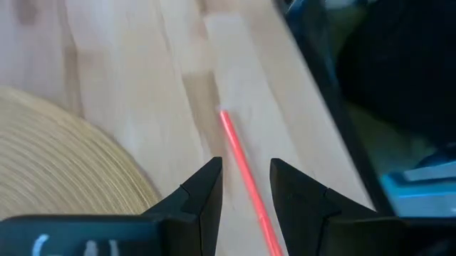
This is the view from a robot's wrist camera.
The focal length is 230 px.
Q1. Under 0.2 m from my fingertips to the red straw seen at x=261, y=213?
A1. Yep

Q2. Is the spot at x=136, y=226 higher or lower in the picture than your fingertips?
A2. Lower

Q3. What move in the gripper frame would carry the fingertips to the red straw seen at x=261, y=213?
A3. Right by 0.017 m, down by 0.080 m, forward by 0.066 m

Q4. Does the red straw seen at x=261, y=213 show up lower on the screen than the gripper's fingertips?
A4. Yep

